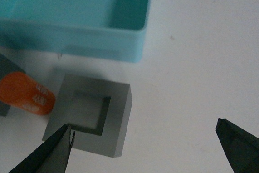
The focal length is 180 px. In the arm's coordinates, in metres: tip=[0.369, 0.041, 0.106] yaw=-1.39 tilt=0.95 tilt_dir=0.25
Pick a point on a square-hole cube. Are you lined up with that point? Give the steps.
Square-hole cube: pixel (119, 119)
Spot straight below the gripper: (136, 151)
Offset right in the picture ≈ -0.020 m
Offset up in the picture ≈ 0.031 m
Picture right, in the arm's axes = (cos(yaw), sin(yaw)) = (cos(-1.39), sin(-1.39)) = (0.180, -0.984)
Picture up, in the arm's axes = (-sin(yaw), cos(yaw)) = (0.984, 0.180)
Move = offset right × picture right + offset up × picture up = -0.020 × (0.180, -0.984) + 0.031 × (0.984, 0.180) = (0.027, 0.025) m
Target = tip + move = (0.369, 0.041) + (0.027, 0.025) = (0.396, 0.066) m
Length of the move = √(0.027² + 0.025²) = 0.037 m
Lined up (within 0.02 m)? 0.037 ≥ 0.02, so no
